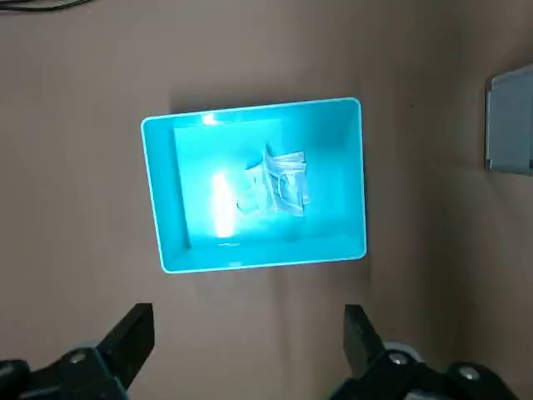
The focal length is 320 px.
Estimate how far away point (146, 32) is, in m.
0.55
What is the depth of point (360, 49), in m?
0.55
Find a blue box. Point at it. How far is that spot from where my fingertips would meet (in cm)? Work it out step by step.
Where the fingertips would meet: pixel (250, 309), depth ≈ 15.6 cm
Blue box: pixel (198, 153), depth ≈ 57.9 cm
Forward = object depth - fingertip depth = 57.9 - 15.6 = 42.3 cm
Right of the fingertips ≈ -11.6 cm
Down from the fingertips ≈ -14.2 cm
Total distance = sqrt(forward^2 + right^2 + down^2) = sqrt(42.3^2 + (-11.6)^2 + (-14.2)^2) = 46.1 cm
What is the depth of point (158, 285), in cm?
62.0
